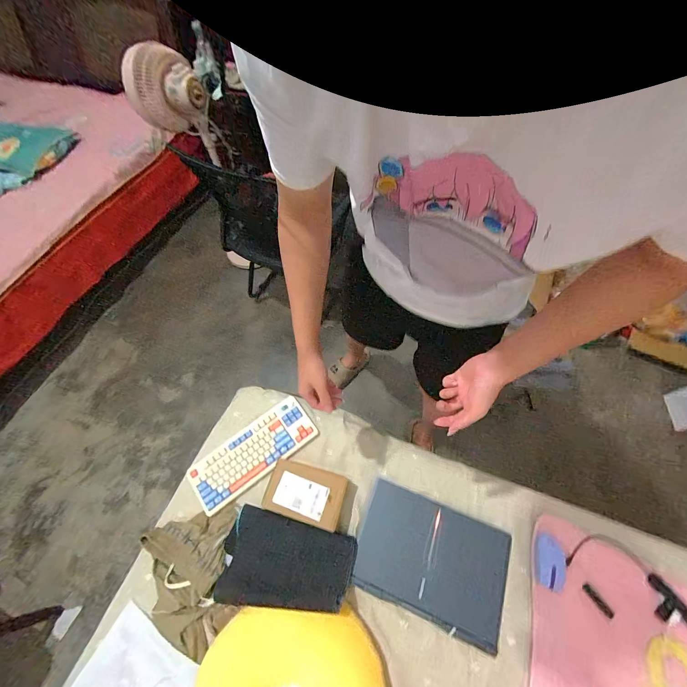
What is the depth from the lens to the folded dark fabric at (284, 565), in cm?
76.8
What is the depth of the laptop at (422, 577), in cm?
78.3
